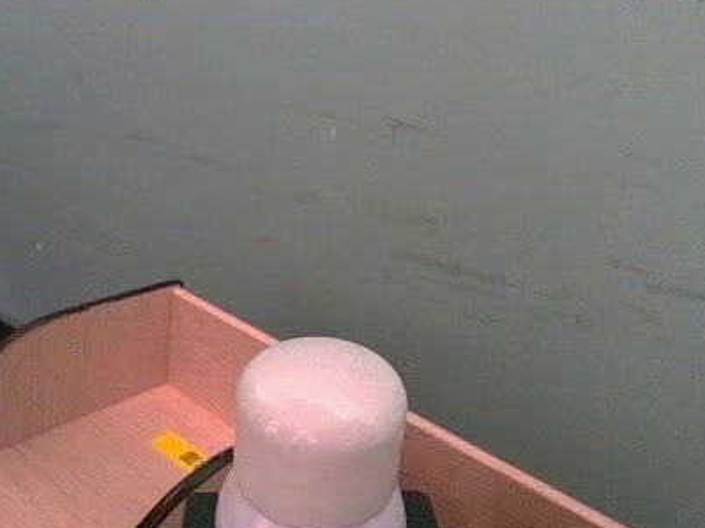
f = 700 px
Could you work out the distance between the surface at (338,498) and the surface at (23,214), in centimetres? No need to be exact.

It's about 45 cm.

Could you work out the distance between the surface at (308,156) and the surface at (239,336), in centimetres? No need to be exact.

It's about 11 cm.

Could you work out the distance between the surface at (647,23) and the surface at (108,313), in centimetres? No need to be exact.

It's about 24 cm.

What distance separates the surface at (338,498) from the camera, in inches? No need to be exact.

Looks like 5 in.

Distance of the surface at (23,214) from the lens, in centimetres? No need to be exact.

Somewhere near 50 cm.

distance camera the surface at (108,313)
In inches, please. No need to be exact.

It's roughly 12 in from the lens.

